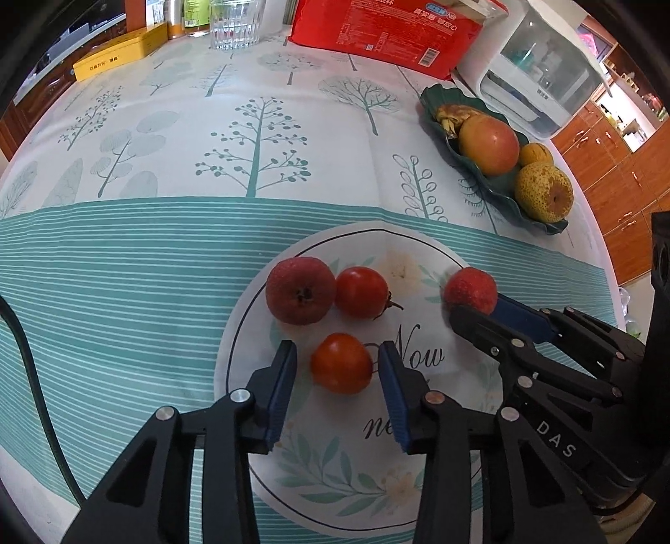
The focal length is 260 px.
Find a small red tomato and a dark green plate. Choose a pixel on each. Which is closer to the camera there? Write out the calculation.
Small red tomato: at (340, 365), depth ≈ 10.7 cm
Dark green plate: at (501, 186), depth ≈ 21.7 cm
Compare the depths: 10.7 < 21.7
Closer: small red tomato
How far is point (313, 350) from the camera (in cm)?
12.9
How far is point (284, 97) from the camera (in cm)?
19.4
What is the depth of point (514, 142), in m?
0.173
